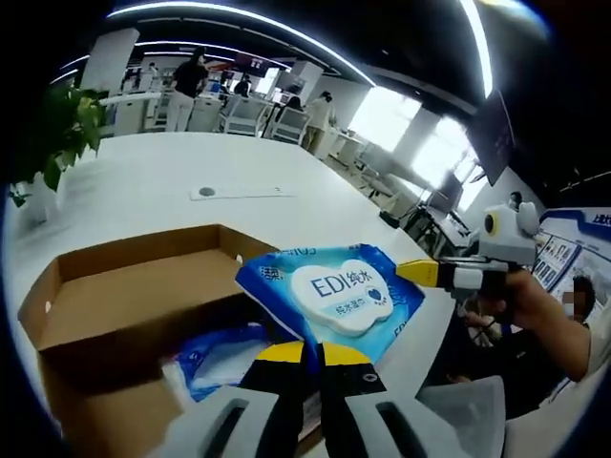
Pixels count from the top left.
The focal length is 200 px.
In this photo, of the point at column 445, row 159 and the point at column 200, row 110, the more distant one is the point at column 445, row 159.
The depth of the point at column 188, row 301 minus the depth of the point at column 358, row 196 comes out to -0.70 m.
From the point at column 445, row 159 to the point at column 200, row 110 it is 4.43 m.
